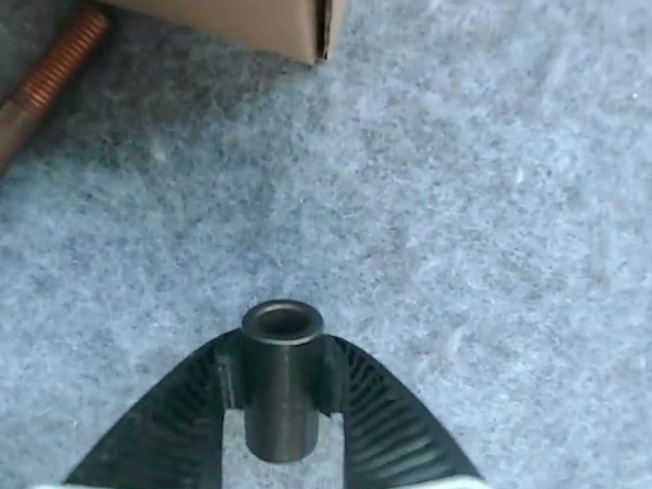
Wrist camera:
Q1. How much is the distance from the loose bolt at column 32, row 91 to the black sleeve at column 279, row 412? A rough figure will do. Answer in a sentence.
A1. A straight line from the loose bolt at column 32, row 91 to the black sleeve at column 279, row 412 would be 9 centimetres long.

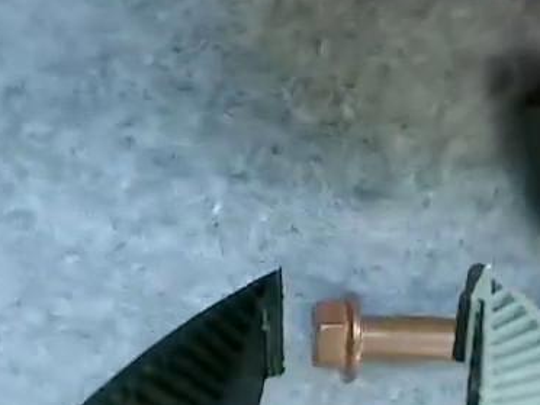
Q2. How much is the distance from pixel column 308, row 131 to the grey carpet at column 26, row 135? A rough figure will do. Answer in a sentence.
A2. A straight line from pixel column 308, row 131 to the grey carpet at column 26, row 135 would be 6 centimetres long.

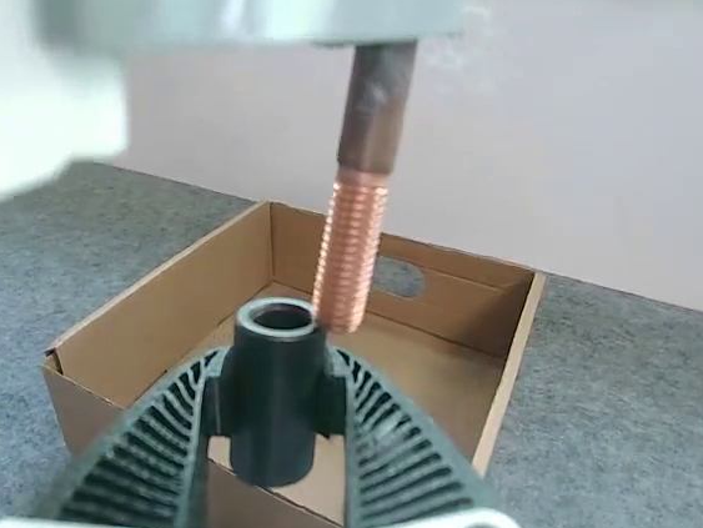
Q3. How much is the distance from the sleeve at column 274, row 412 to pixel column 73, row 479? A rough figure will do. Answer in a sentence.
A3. A straight line from the sleeve at column 274, row 412 to pixel column 73, row 479 would be 4 centimetres long.

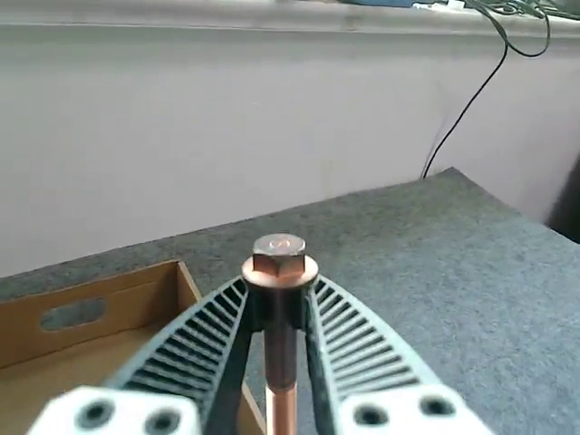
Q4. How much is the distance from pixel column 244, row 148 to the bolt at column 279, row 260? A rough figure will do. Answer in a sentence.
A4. A straight line from pixel column 244, row 148 to the bolt at column 279, row 260 would be 37 centimetres long.

